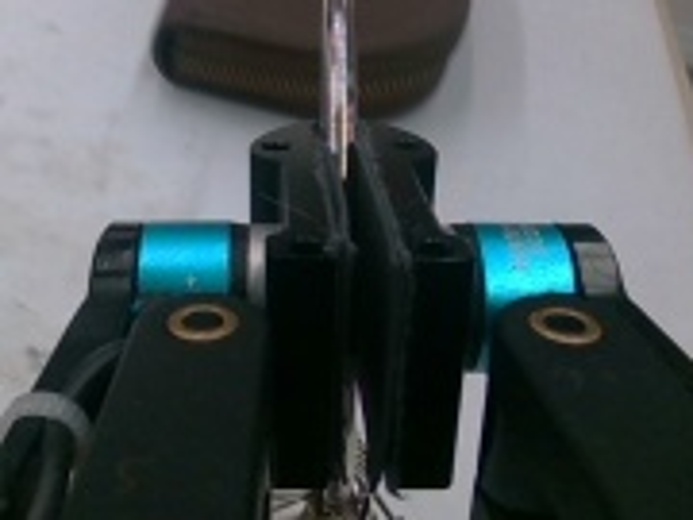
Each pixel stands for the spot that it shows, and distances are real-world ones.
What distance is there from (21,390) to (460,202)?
0.12m

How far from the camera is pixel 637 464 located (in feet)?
0.20

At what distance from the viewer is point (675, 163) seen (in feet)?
0.81

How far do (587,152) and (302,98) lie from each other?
0.08m

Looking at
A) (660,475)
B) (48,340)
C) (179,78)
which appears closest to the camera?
(660,475)

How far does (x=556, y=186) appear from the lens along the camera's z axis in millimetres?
234

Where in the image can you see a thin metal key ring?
[336,52]

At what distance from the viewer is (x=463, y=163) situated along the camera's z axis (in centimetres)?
23.4

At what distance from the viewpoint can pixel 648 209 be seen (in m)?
0.23

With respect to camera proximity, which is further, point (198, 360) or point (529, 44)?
point (529, 44)

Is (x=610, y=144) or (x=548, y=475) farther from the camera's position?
(x=610, y=144)

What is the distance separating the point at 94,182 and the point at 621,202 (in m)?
0.14

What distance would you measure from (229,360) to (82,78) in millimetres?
185

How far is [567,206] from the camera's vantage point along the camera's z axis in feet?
0.76

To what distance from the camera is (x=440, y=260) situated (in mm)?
81

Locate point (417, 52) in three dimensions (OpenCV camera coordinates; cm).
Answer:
(1.8, -5.5, 21.9)

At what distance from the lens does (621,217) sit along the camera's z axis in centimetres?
23.1

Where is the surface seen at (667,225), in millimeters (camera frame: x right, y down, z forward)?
(85, -10, 232)
